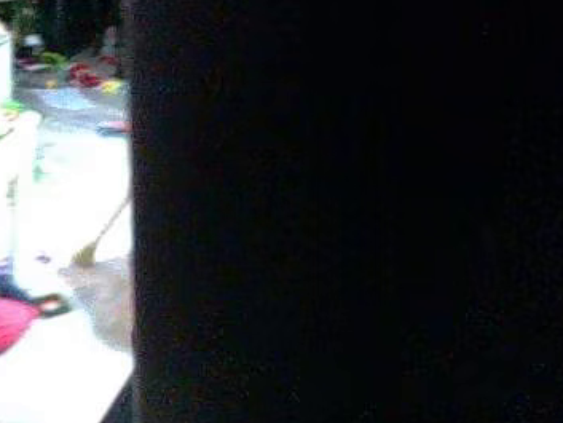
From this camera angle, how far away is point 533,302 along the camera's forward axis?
5.8cm

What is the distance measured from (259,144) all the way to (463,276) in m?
0.020

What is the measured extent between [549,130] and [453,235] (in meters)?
0.011

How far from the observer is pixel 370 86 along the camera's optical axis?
5.4cm

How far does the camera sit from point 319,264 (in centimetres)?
5.6

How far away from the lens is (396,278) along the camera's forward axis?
0.056m

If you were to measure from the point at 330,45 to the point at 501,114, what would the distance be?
1.5cm

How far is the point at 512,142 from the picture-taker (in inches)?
2.19

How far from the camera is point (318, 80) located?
0.054 m

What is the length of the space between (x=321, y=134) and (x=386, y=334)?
1.8 cm

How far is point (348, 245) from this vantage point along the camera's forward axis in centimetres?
5.6

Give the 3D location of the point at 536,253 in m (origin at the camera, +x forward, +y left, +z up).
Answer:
(0.057, -0.021, -0.004)

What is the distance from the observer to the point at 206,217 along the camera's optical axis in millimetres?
56

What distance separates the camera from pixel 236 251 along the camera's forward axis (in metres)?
0.057

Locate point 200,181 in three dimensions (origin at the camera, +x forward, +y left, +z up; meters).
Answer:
(0.056, 0.007, 0.003)

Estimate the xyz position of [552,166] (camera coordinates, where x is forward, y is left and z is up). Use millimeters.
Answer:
(56, -22, 3)
